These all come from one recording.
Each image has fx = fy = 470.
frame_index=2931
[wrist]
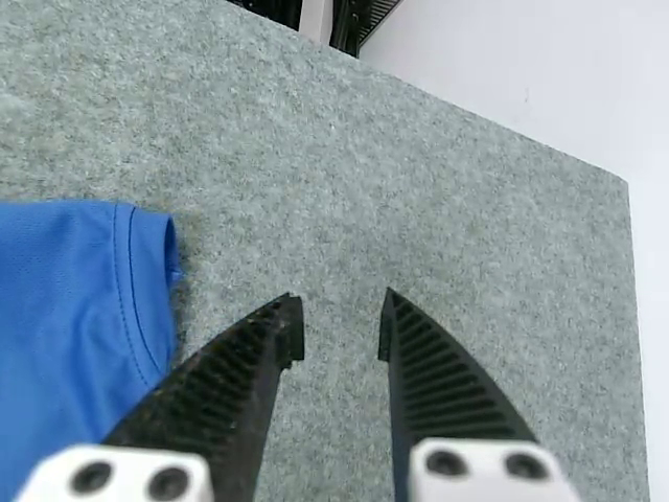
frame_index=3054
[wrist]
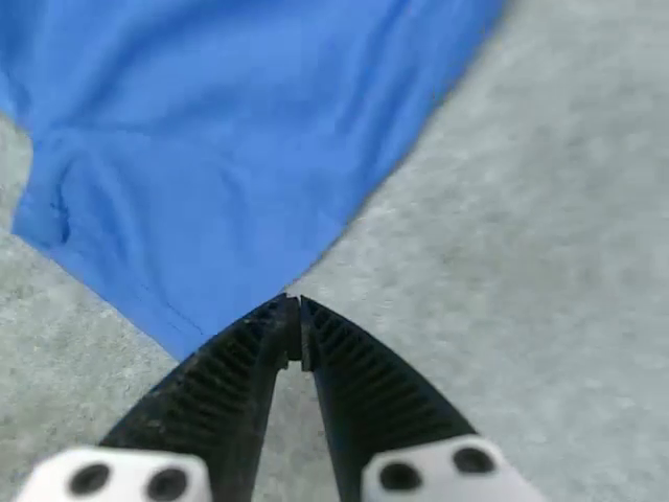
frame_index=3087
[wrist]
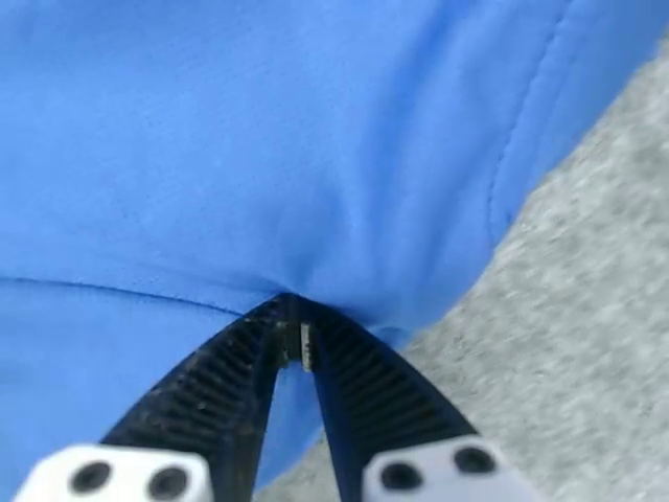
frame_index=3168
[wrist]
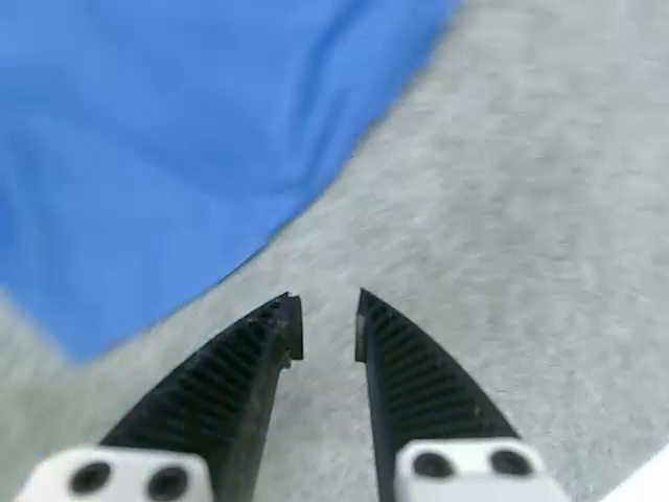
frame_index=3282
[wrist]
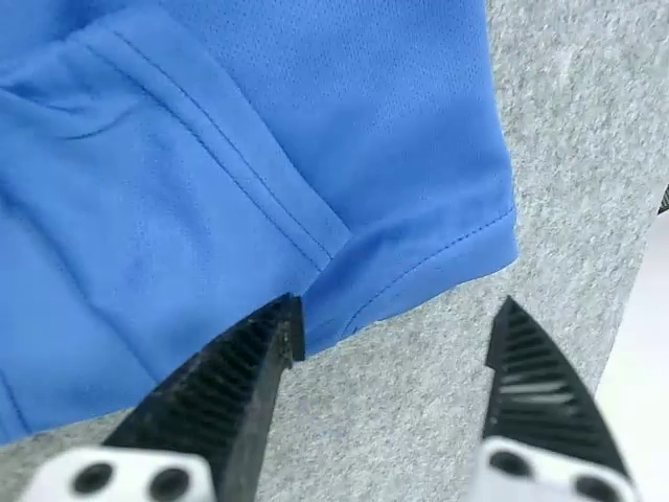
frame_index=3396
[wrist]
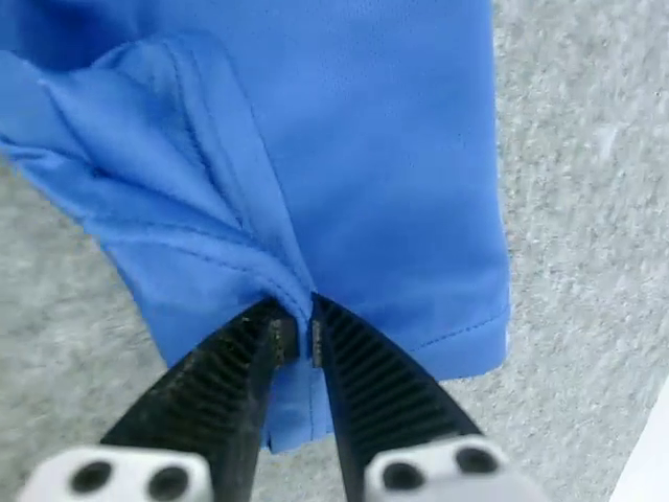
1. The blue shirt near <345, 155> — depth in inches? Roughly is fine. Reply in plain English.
Close to 6 in.
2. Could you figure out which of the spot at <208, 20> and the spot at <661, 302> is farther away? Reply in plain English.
The spot at <661, 302>, by depth.
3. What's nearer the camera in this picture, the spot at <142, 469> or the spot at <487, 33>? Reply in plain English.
Going with the spot at <142, 469>.
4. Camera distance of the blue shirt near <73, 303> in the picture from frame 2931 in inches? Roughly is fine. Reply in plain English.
It's 9 in away.
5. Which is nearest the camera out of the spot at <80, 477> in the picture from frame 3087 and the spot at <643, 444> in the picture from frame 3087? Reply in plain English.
The spot at <80, 477> in the picture from frame 3087 is the nearer one.
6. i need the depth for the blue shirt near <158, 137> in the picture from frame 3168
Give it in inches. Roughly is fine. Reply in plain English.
Depth: 8 in.
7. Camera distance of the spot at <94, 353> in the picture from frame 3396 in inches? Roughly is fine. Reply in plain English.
Approximately 6 in.
